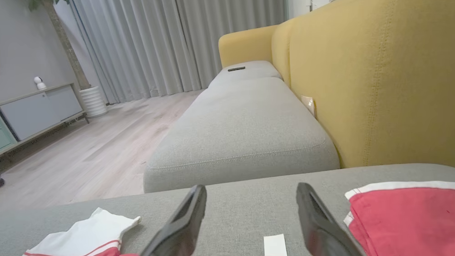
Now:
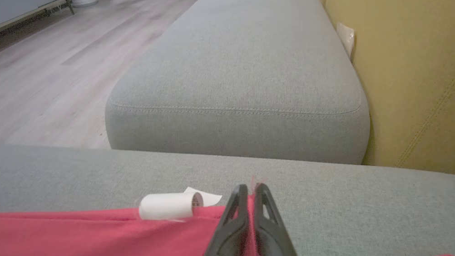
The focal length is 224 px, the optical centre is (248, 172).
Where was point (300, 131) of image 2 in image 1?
[287, 163]
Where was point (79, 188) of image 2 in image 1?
[151, 206]
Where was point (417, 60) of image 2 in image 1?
[349, 104]
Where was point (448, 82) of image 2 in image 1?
[369, 111]
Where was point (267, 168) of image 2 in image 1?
[268, 179]
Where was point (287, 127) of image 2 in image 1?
[277, 162]
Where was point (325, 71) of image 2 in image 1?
[296, 124]
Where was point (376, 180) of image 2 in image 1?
[338, 172]
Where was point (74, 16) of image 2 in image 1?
[89, 124]
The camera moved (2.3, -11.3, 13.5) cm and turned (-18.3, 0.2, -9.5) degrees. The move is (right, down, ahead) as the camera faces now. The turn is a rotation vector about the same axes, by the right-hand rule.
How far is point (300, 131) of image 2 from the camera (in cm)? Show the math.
In image 1: (287, 163)
Lens distortion: small
Corrected for the turn = (287, 163) rotated by (18.3, -0.2, 9.5) degrees = (296, 95)
Disparity in y = 95 - 131 = -36 px
Pixels from centre = 95 - 172 = -77 px
Depth = (focal length * move down - pixels from centre * move ahead) / disparity = (224 * (-11.3) - (-77) * 13.5) / (-36) = (-2531.2 - (-1039.5)) / (-36) = -1491.7 / (-36) = 41.4 cm
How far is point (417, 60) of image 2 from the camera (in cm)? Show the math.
In image 1: (349, 104)
Lens distortion: too large to triangulate
Depth: about 33.5 cm
